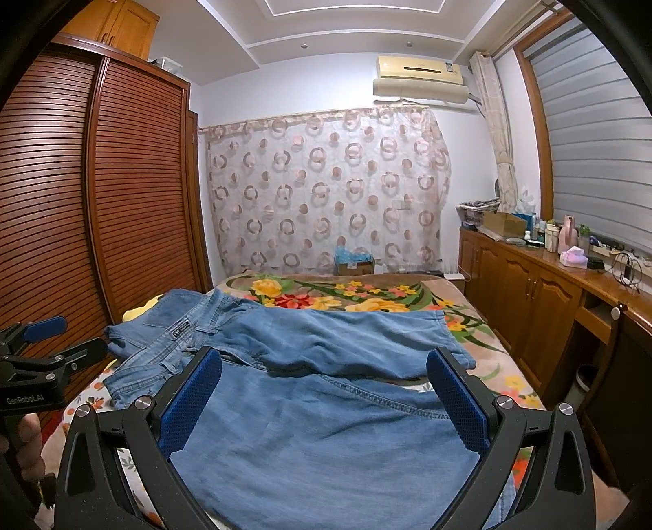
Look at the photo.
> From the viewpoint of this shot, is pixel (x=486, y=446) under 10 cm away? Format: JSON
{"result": true}
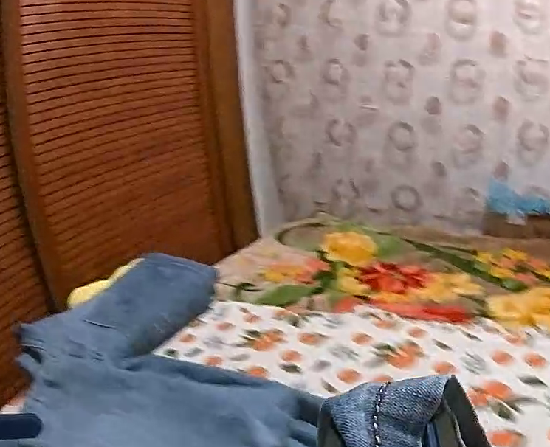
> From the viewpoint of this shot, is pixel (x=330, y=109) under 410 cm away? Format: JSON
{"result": true}
